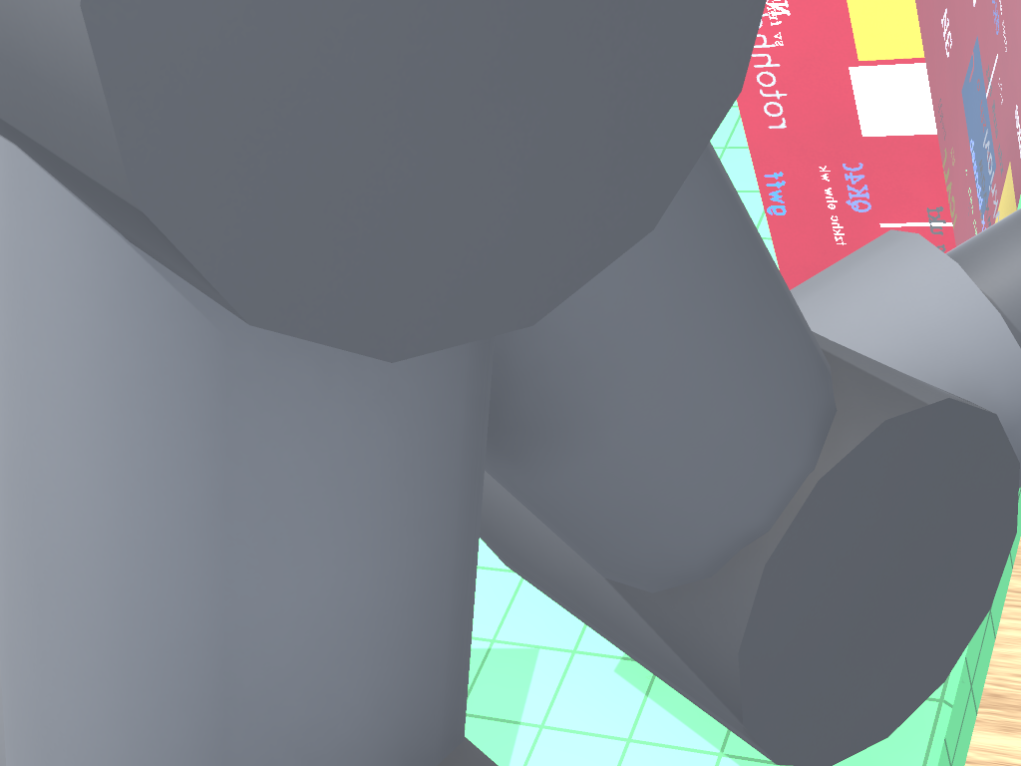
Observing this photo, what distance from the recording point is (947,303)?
414 millimetres

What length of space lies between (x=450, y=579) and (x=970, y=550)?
204 mm

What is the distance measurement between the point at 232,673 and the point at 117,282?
0.057m

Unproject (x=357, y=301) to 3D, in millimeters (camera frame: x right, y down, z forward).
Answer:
(-17, -9, 200)

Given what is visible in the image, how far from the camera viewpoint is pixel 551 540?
0.424 m

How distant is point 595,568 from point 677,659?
0.028m

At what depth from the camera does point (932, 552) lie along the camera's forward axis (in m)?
0.410

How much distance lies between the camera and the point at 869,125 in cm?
49.2

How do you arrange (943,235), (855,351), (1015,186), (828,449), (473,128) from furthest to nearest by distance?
(1015,186) → (943,235) → (855,351) → (828,449) → (473,128)

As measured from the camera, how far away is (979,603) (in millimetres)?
432

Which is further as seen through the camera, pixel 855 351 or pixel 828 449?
pixel 855 351

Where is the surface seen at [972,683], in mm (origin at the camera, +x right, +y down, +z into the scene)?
(127, 82, 484)

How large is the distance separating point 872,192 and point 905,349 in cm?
10.9

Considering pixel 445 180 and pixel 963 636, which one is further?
pixel 963 636

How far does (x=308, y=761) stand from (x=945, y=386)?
0.214 meters

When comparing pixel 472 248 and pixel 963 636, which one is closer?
pixel 472 248

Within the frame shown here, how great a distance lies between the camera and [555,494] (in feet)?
1.106

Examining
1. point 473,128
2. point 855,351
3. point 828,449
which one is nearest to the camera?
point 473,128

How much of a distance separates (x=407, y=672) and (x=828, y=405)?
15.4 centimetres

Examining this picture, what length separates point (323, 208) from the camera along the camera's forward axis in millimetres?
192

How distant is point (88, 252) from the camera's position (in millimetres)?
216

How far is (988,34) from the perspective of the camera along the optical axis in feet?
1.794

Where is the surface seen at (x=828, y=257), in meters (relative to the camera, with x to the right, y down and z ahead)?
(0.096, -0.038, 0.532)
